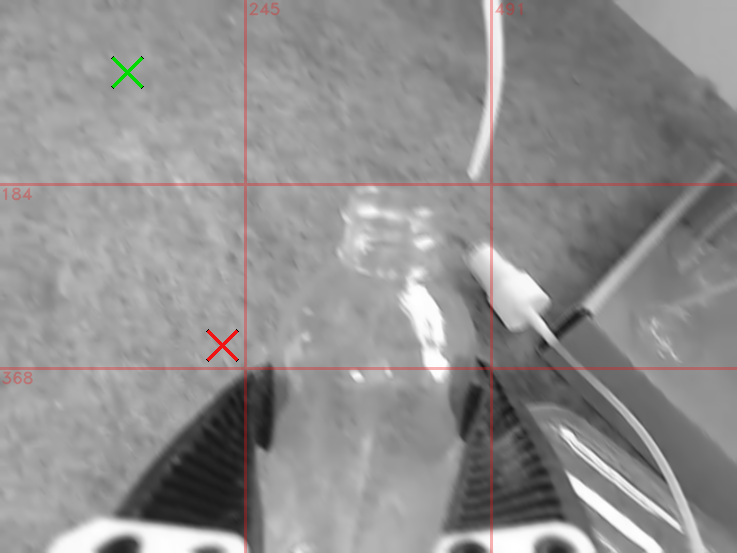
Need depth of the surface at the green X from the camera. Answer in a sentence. The range from the camera to the surface at the green X is 10.7 inches.
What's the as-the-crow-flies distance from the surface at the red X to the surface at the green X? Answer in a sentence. The segment joining the surface at the red X and the surface at the green X has a length of 6.5 inches.
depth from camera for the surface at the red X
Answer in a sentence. Measured from the camera, the surface at the red X is 8.1 inches away.
